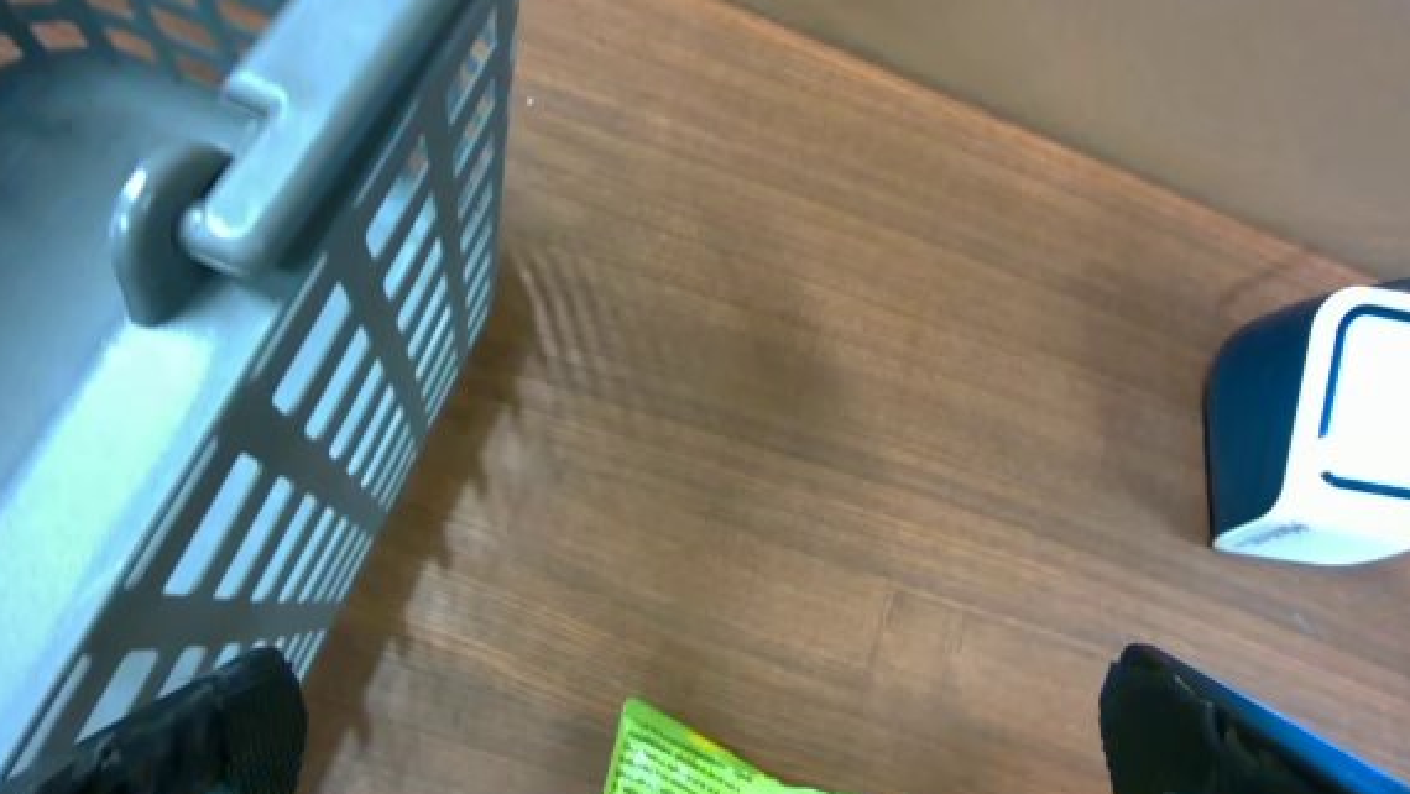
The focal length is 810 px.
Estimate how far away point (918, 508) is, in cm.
39.1
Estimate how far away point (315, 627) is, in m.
0.27
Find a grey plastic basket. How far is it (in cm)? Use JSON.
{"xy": [206, 199], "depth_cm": 11.7}
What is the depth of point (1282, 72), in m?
0.39
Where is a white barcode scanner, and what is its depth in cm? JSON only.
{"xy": [1344, 377], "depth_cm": 35.7}
